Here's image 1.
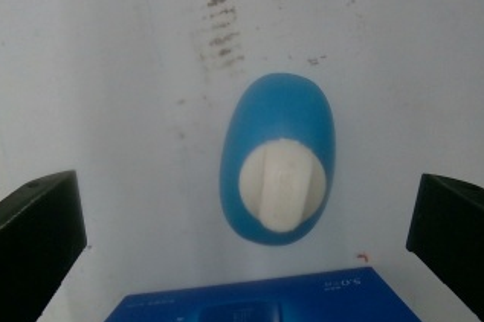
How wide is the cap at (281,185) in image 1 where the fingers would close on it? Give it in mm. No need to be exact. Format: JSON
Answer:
{"estimate_mm": 34}
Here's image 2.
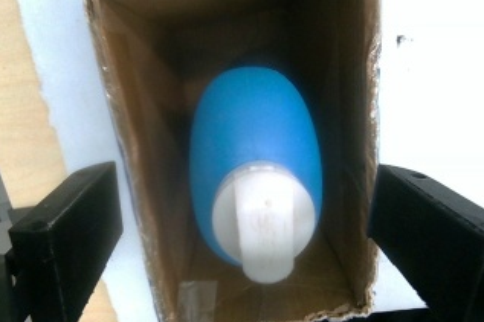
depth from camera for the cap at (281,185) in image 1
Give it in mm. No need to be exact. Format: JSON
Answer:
{"estimate_mm": 118}
